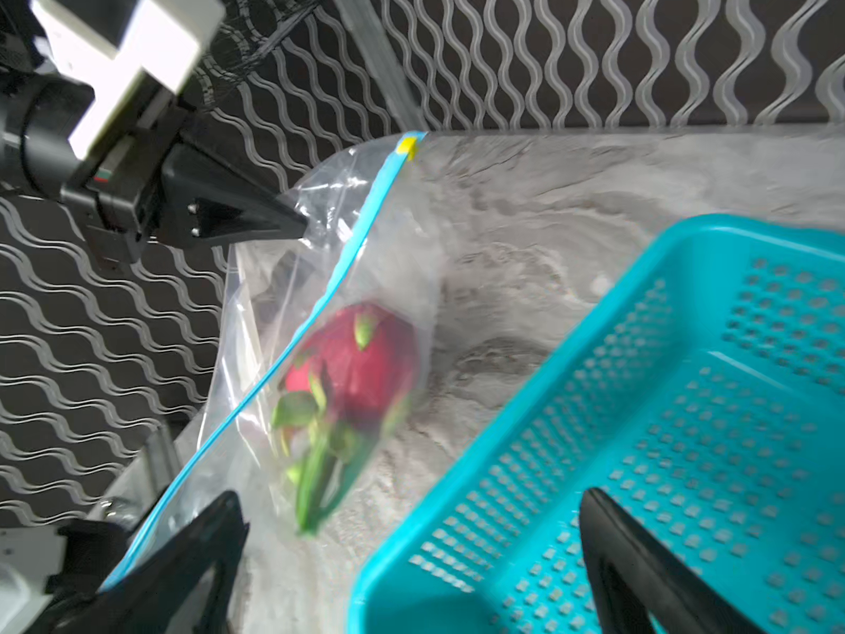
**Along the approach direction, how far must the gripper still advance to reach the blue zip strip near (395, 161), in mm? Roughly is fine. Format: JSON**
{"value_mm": 148}

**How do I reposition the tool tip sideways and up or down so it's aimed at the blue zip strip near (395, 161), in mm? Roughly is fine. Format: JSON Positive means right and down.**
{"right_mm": -13, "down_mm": -69}

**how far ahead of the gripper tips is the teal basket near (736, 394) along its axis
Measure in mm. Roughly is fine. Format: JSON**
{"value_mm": 156}

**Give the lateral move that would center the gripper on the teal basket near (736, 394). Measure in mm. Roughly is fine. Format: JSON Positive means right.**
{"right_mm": 245}

